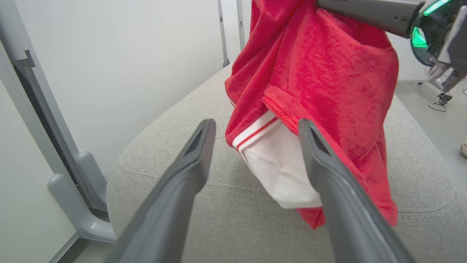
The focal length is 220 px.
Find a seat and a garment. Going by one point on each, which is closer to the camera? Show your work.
Seat: at (228, 205), depth ≈ 27.6 cm
Garment: at (317, 68), depth ≈ 16.9 cm
Compare the depths: 16.9 < 27.6
Answer: garment
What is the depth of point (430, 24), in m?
0.136
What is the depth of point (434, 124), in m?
1.009
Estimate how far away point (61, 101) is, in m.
0.478
